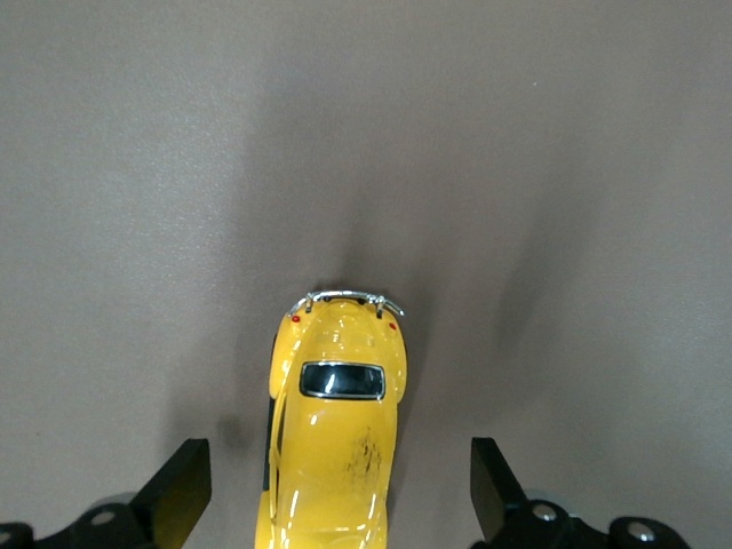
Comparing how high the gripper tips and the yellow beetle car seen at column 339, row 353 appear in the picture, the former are lower.
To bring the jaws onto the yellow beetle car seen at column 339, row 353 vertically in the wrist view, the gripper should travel 4cm up.
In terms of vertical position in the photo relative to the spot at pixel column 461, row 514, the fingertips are further up.
